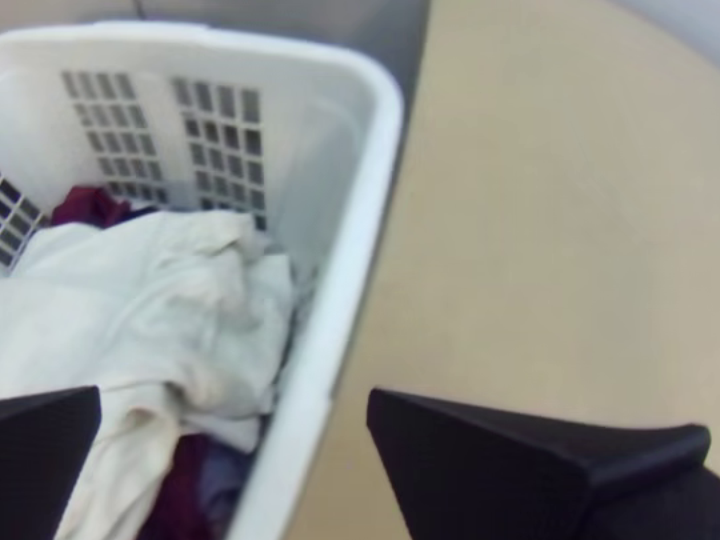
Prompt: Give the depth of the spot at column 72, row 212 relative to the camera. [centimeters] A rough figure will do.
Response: 42

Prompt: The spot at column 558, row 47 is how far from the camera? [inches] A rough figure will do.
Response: 13

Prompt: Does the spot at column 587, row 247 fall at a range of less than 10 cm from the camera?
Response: No.

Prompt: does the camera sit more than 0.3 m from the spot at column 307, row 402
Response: No.

